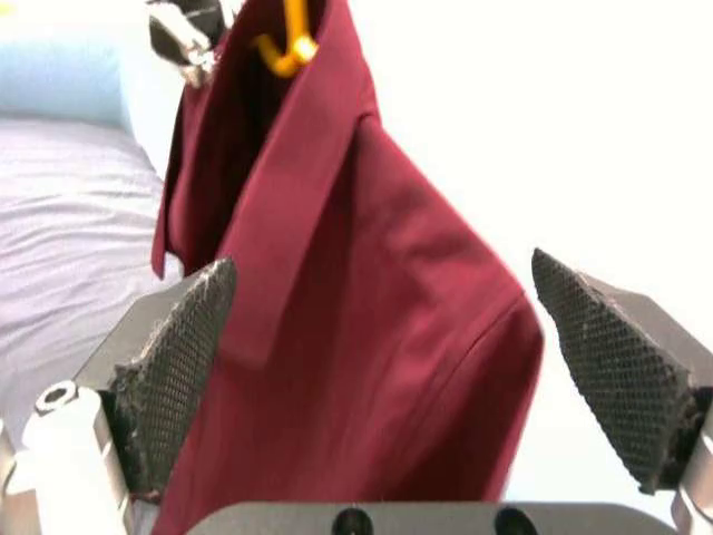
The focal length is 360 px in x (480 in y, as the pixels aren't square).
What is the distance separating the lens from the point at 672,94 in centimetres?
29.1

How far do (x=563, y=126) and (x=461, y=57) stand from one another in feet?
0.392

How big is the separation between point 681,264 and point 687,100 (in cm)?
9.8

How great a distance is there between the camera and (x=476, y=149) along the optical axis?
39.2 centimetres

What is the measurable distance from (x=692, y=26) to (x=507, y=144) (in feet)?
0.479

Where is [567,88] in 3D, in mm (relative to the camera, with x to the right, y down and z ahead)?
(199, -127, 335)

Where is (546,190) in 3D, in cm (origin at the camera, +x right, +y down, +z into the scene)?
(18.9, -5.9, 35.4)

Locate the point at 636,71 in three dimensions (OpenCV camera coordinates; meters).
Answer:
(0.239, -0.125, 0.303)

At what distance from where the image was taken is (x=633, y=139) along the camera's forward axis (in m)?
0.309

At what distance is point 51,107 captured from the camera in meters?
1.133

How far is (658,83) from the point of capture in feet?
0.970

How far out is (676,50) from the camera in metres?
0.288

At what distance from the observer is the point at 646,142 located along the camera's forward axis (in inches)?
11.95

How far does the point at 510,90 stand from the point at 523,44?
0.109 feet

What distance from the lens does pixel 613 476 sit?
34.0 cm

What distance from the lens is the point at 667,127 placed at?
29.5cm

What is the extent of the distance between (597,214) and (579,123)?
0.213 feet

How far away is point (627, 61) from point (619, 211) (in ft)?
0.311
